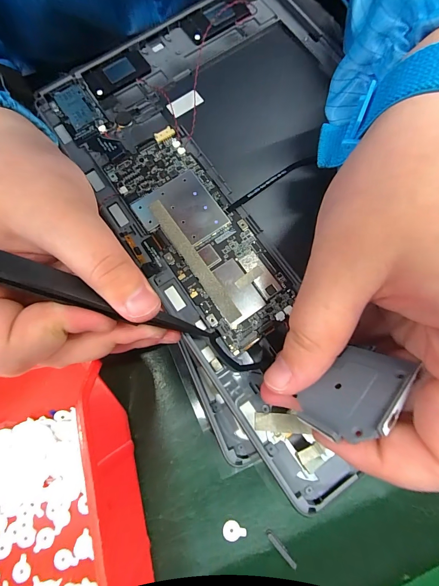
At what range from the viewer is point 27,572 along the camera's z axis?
0.505 ft

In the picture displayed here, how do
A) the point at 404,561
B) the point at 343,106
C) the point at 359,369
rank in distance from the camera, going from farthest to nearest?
the point at 404,561
the point at 343,106
the point at 359,369

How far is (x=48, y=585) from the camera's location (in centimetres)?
15.3

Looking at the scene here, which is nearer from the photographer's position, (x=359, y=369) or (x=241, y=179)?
(x=359, y=369)

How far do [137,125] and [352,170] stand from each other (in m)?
0.134

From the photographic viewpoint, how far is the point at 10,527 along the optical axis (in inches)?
6.20

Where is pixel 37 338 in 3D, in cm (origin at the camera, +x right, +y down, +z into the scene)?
(-6.4, 1.6, 10.6)

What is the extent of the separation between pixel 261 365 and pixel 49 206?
0.355 feet

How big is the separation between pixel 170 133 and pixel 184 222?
5.6 centimetres

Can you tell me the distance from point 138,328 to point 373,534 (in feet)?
0.548

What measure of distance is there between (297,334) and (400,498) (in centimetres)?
13.8

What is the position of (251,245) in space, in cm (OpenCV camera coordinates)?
(1.7, -2.5, 15.6)

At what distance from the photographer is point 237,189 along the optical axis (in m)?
0.165

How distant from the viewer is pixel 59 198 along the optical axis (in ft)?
0.352

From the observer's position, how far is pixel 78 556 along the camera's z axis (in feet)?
0.510

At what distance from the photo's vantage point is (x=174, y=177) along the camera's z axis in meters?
0.164

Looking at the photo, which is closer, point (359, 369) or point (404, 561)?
point (359, 369)

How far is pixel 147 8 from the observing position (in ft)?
0.650

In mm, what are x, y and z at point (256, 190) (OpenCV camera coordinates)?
(20, -56, 164)

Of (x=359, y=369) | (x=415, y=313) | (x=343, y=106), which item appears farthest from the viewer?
(x=343, y=106)

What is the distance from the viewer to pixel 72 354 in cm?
12.5

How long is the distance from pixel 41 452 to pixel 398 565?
19.9 centimetres
